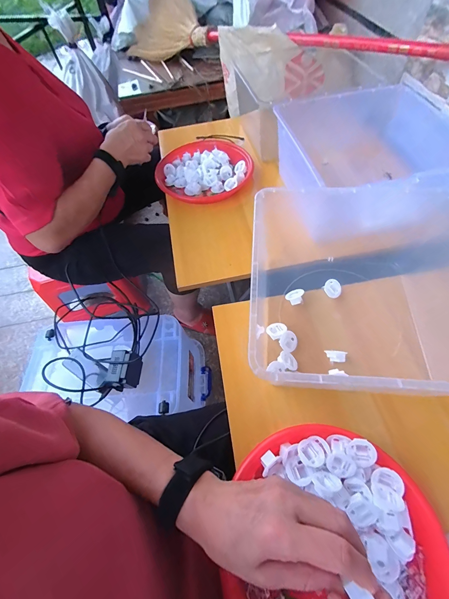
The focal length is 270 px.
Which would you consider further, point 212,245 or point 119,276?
point 119,276

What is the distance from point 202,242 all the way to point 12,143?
34.4 centimetres

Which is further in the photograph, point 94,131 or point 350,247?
point 94,131

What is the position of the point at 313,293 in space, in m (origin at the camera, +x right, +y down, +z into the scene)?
(0.160, -0.010, 0.477)

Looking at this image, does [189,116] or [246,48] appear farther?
[189,116]

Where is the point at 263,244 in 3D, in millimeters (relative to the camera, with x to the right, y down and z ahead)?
(77, -107, 521)

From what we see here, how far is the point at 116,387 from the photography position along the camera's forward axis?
613 millimetres

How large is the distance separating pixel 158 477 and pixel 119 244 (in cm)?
49.8

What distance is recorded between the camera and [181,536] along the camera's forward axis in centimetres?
29.3

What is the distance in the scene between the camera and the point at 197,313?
920 mm

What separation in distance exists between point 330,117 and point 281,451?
26.83 inches

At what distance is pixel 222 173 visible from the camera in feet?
2.171

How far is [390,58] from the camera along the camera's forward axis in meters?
0.681

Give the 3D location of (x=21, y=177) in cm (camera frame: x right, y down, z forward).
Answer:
(-32.7, -19.6, 43.0)

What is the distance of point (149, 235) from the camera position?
61.7cm

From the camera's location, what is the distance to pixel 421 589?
0.918 feet

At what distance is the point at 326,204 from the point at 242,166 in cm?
25.8

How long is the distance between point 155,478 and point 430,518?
0.981ft

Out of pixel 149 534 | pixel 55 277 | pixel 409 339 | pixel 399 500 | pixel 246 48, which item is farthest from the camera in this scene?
pixel 246 48

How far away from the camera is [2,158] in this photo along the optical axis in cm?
40.8

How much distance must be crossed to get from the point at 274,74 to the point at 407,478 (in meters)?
1.000

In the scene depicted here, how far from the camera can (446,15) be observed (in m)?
0.560

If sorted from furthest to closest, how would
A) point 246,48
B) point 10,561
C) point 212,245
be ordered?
point 246,48, point 212,245, point 10,561
